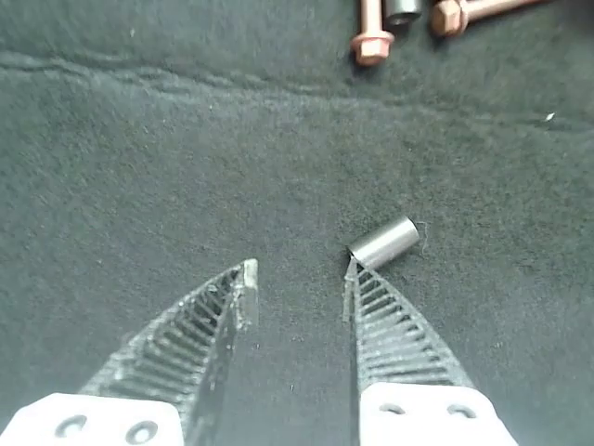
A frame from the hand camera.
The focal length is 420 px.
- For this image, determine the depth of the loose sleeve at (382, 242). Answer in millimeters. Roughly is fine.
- The depth is 207 millimetres.
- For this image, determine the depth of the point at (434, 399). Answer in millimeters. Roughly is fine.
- The depth is 78 millimetres.
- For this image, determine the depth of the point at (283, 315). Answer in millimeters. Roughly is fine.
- The depth is 218 millimetres.
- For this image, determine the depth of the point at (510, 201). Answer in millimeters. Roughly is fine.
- The depth is 224 millimetres.
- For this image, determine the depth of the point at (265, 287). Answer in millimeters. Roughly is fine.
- The depth is 216 millimetres.
